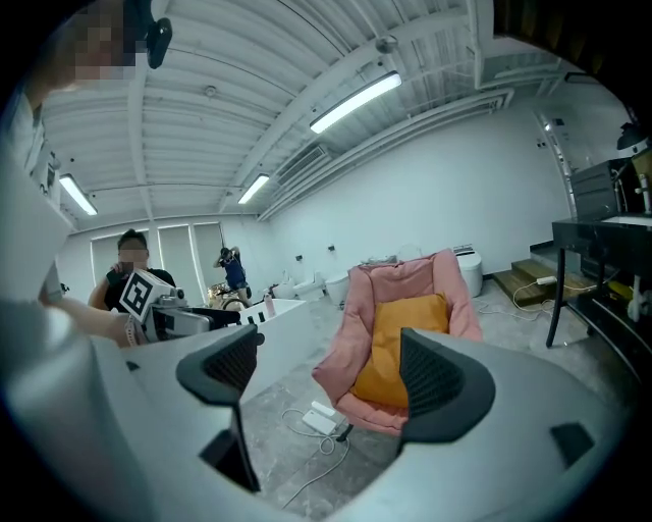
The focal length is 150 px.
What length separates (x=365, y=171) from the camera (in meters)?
2.65

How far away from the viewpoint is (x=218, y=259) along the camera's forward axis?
284.4 cm

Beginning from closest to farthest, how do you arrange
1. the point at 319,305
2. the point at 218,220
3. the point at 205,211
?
the point at 319,305, the point at 205,211, the point at 218,220

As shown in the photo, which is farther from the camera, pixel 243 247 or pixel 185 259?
pixel 243 247

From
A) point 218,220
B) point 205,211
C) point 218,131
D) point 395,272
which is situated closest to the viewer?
point 395,272

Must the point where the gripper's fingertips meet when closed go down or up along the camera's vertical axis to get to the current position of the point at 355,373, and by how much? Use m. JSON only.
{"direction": "down", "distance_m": 0.438}

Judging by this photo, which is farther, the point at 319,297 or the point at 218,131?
the point at 319,297

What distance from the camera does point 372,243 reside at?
2781mm

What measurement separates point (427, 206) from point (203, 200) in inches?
181.40

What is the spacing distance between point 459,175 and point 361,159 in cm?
169.7

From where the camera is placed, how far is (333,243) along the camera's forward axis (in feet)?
10.96

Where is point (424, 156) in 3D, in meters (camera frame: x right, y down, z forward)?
(1.571, -1.581, 1.971)

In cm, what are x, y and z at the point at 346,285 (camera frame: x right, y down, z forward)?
(35.5, 53.2, 260.6)

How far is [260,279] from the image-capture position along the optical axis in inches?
164.77

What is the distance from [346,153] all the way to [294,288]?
2.75 m

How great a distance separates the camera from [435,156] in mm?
1864

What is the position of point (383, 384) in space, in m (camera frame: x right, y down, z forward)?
(0.201, 0.456, 0.428)

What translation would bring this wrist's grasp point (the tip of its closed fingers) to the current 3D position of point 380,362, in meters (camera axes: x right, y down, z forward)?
(0.216, 0.360, 0.398)

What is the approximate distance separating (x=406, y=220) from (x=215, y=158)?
3279mm

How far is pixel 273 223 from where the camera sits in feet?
15.36

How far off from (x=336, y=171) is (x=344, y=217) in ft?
3.19

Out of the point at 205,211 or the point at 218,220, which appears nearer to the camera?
the point at 205,211

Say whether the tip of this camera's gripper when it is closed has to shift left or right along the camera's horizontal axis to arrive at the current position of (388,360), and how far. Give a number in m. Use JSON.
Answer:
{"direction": "right", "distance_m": 0.243}

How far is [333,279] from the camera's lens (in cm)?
271.2

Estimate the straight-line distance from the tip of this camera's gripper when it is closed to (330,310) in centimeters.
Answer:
259.3

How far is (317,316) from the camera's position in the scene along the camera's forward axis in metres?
2.44

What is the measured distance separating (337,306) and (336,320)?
0.49 metres
